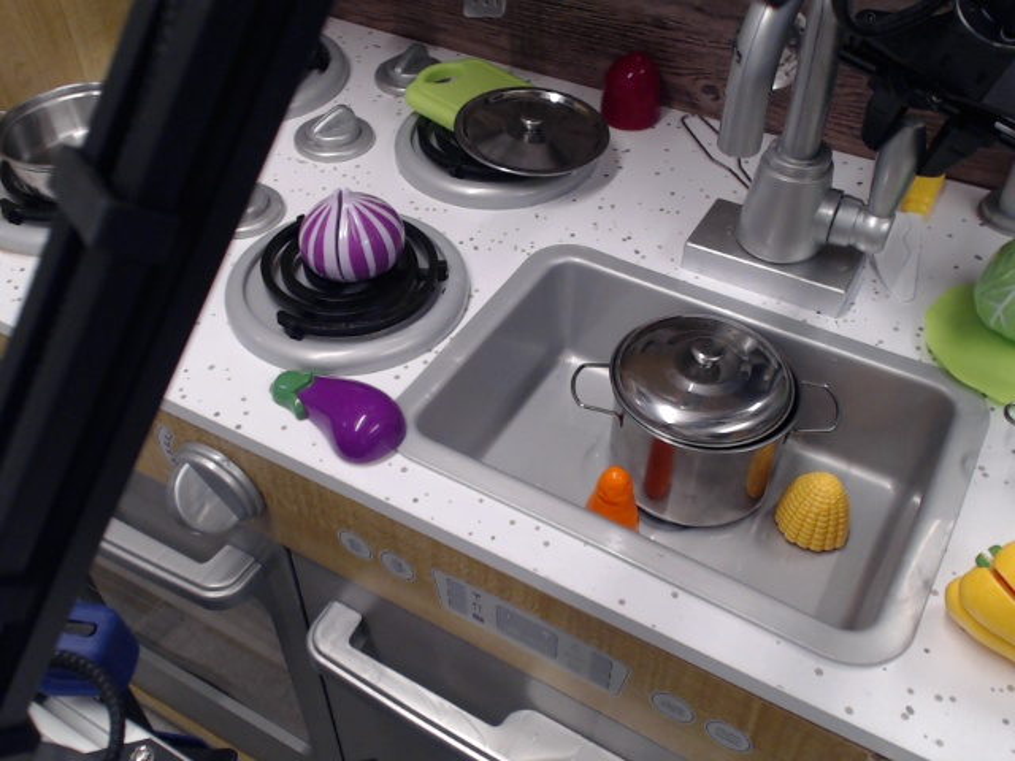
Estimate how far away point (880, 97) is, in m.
0.451
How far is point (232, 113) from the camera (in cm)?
14.8
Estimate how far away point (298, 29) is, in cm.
14.8
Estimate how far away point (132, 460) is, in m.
0.173
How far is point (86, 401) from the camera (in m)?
0.159
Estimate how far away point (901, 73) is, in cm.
44.3
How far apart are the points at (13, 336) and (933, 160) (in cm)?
43.3
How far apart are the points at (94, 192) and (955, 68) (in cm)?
38.4
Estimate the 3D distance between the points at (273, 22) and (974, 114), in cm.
39.3
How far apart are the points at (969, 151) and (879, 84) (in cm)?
5.3
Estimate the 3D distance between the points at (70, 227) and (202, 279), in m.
0.022
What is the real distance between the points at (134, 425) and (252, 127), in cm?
5.7
